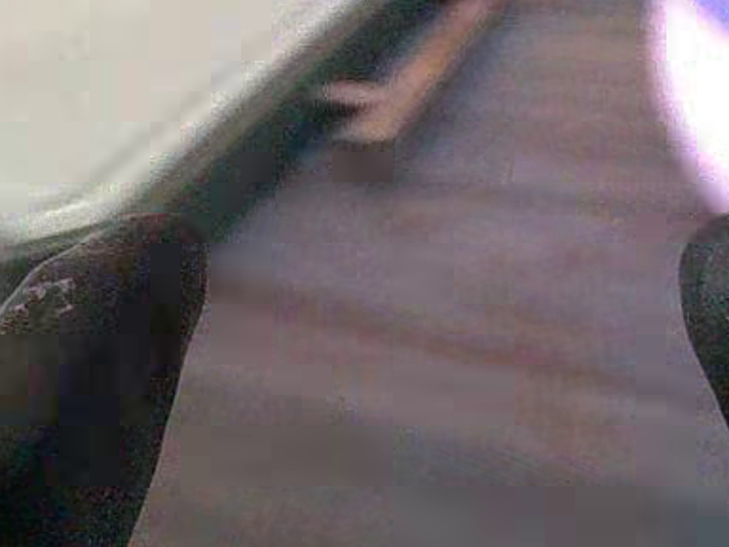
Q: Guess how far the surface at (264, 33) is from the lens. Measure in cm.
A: 24.0 centimeters
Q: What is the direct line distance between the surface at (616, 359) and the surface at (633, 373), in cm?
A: 0.5 centimeters
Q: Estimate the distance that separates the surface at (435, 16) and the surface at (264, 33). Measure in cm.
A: 6.8 centimeters
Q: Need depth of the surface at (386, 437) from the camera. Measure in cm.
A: 15.2 centimeters
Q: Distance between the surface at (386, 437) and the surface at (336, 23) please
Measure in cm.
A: 14.5 centimeters
